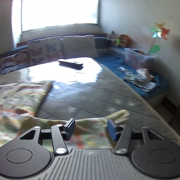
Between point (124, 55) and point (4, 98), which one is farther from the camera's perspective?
point (124, 55)

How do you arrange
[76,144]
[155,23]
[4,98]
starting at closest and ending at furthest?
[76,144] < [4,98] < [155,23]

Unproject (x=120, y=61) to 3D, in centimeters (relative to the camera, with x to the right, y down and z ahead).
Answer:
(47.2, -45.2, 154.4)

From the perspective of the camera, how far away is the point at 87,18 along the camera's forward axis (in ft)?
7.680

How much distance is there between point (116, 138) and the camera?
0.279 ft

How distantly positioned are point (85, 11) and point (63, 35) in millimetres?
1028

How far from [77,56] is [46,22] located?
1.489 metres

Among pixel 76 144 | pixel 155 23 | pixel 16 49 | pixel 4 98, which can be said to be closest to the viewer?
pixel 76 144

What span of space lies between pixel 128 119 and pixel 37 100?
0.249 meters

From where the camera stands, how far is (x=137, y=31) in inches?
54.27

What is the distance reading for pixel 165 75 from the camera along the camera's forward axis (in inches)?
43.25

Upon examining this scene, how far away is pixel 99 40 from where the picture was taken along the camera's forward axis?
1.866 metres

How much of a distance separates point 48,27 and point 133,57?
2.097 meters

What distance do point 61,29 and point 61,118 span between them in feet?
8.441

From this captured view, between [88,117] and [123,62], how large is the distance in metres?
1.467

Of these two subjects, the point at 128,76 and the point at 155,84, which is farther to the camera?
the point at 128,76

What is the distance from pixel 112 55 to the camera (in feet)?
6.137

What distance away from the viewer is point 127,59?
1.436m

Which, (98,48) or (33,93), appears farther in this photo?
(98,48)

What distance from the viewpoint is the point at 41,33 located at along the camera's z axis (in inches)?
79.45

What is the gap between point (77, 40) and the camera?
1.676 m

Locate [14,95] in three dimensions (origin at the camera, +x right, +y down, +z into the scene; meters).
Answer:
(-0.267, 0.014, 0.293)

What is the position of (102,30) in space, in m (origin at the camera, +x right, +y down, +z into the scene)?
(0.332, -1.592, 2.385)
